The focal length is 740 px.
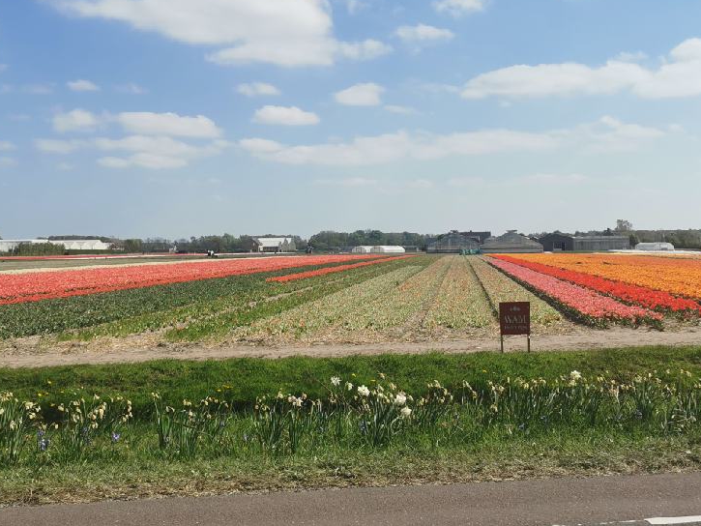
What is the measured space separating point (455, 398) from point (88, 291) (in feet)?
118

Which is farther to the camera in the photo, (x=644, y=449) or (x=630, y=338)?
(x=630, y=338)

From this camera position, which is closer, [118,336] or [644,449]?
[644,449]

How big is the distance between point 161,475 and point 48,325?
2028 cm

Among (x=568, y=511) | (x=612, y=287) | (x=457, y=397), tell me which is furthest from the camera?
(x=612, y=287)

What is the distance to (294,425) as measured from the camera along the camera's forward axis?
12.5 meters

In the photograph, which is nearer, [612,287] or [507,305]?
[507,305]

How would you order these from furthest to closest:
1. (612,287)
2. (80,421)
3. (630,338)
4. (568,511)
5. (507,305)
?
1. (612,287)
2. (630,338)
3. (507,305)
4. (80,421)
5. (568,511)

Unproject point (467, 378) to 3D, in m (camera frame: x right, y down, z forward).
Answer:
(2.39, 2.37, 15.52)

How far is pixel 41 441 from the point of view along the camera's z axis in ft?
37.1

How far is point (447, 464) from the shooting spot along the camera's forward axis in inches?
399

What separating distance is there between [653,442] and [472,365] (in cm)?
550

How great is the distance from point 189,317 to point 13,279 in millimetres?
31550

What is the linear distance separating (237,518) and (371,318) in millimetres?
23223

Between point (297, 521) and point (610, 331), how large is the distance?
858 inches

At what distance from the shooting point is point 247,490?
9132 mm

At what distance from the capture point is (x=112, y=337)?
24.8 m

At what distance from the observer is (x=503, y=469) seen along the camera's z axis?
32.8 feet

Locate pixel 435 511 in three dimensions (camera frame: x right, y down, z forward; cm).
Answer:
(91, 269, 828)

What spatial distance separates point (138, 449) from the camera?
1140 cm

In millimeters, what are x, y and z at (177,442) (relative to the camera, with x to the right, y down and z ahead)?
(-2715, 2790, 11535)

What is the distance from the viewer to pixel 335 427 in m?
12.3

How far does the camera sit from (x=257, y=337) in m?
25.3
